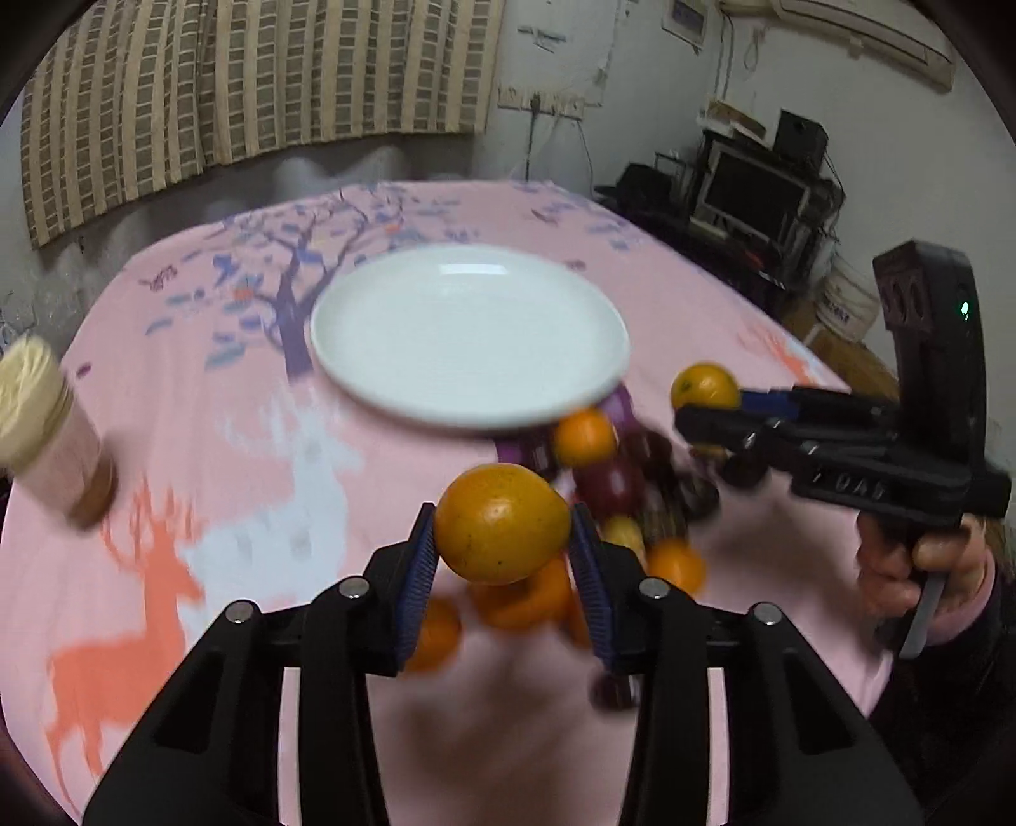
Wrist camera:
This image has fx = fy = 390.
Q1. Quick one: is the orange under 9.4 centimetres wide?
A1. yep

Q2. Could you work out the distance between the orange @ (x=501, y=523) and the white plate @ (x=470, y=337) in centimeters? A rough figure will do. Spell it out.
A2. twenty-four centimetres

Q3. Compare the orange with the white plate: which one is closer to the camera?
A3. the orange

